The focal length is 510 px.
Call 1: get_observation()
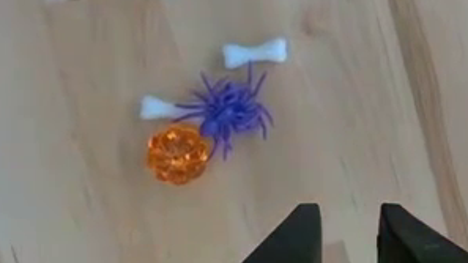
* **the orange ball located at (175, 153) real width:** 0.024 m.
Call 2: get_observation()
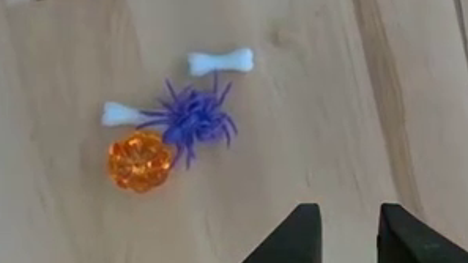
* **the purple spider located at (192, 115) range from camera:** 0.198 m.
